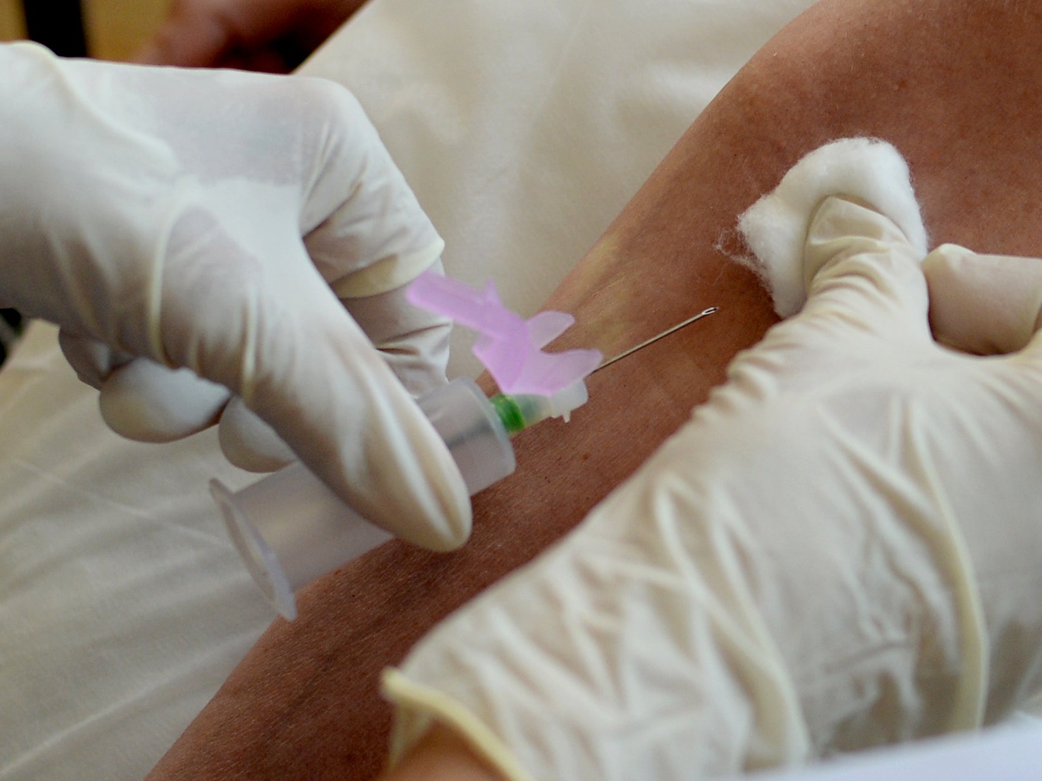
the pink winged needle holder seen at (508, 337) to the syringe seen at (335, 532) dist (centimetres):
4.7
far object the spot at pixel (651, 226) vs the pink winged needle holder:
spot at pixel (651, 226)
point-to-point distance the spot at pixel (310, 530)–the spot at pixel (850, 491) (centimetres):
9.6
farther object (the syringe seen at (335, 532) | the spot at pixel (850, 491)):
syringe seen at (335, 532)
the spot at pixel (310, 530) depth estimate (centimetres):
19.1
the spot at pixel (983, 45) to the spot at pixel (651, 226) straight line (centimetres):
7.6
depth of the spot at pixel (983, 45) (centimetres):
21.7
